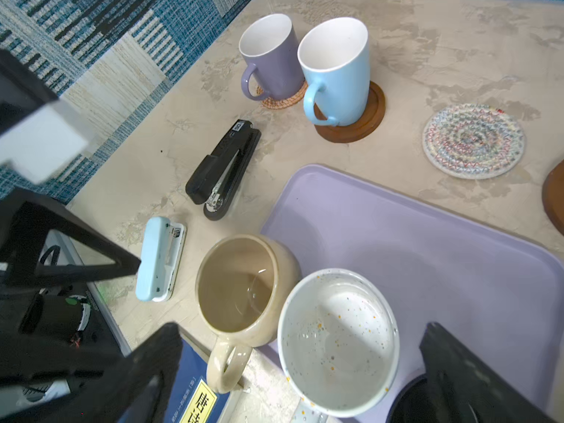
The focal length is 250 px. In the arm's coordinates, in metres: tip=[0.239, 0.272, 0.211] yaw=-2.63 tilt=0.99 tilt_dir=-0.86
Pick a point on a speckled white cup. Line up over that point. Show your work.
Speckled white cup: pixel (339, 334)
Going straight down, the gripper lands at: (354, 341)
Error right in the image ≈ -0.015 m
Error up in the image ≈ 0.006 m
Image right, in the arm's axes = (cos(yaw), sin(yaw)) = (cos(-2.63), sin(-2.63)) = (-0.872, -0.490)
Image up, in the arm's axes = (-sin(yaw), cos(yaw)) = (0.490, -0.872)
Move = error right × image right + error up × image up = -0.015 × (-0.872, -0.490) + 0.006 × (0.490, -0.872) = (0.016, 0.002) m
Goal = tip + move = (0.239, 0.272) + (0.016, 0.002) = (0.255, 0.274) m
Distance to move = √(0.016² + 0.002²) = 0.016 m
Lined up before the move (within 0.02 m)? 0.016 < 0.02, so yes
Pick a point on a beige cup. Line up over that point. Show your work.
Beige cup: pixel (250, 272)
Going straight down, the gripper lands at: (354, 341)
Error right in the image ≈ -0.113 m
Error up in the image ≈ 0.068 m
Image right, in the arm's axes = (cos(yaw), sin(yaw)) = (cos(-2.63), sin(-2.63)) = (-0.872, -0.490)
Image up, in the arm's axes = (-sin(yaw), cos(yaw)) = (0.490, -0.872)
Move = error right × image right + error up × image up = -0.113 × (-0.872, -0.490) + 0.068 × (0.490, -0.872) = (0.132, -0.004) m
Goal = tip + move = (0.239, 0.272) + (0.132, -0.004) = (0.371, 0.268) m
Distance to move = √(0.132² + (-0.004)²) = 0.132 m
Lined up before the move (within 0.02 m)? 0.132 ≥ 0.02, so no
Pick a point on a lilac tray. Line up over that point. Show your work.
Lilac tray: pixel (457, 274)
Going straight down, the gripper lands at: (354, 341)
Error right in the image ≈ 0.110 m
Error up in the image ≈ 0.055 m
Image right, in the arm's axes = (cos(yaw), sin(yaw)) = (cos(-2.63), sin(-2.63)) = (-0.872, -0.490)
Image up, in the arm's axes = (-sin(yaw), cos(yaw)) = (0.490, -0.872)
Move = error right × image right + error up × image up = 0.110 × (-0.872, -0.490) + 0.055 × (0.490, -0.872) = (-0.069, -0.102) m
Goal = tip + move = (0.239, 0.272) + (-0.069, -0.102) = (0.170, 0.170) m
Distance to move = √((-0.069)² + (-0.102)²) = 0.123 m
Lined up before the move (within 0.02 m)? 0.123 ≥ 0.02, so no
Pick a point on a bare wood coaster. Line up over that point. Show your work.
Bare wood coaster: pixel (339, 134)
Going straight down, the gripper lands at: (354, 341)
Error right in the image ≈ 0.005 m (measured parallel to the ground, though from here the point appears left of the landing spot)
Error up in the image ≈ 0.248 m
Image right, in the arm's axes = (cos(yaw), sin(yaw)) = (cos(-2.63), sin(-2.63)) = (-0.872, -0.490)
Image up, in the arm's axes = (-sin(yaw), cos(yaw)) = (0.490, -0.872)
Move = error right × image right + error up × image up = 0.005 × (-0.872, -0.490) + 0.248 × (0.490, -0.872) = (0.117, -0.219) m
Goal = tip + move = (0.239, 0.272) + (0.117, -0.219) = (0.356, 0.053) m
Distance to move = √(0.117² + (-0.219)²) = 0.248 m
Lined up before the move (within 0.02 m)? 0.248 ≥ 0.02, so no
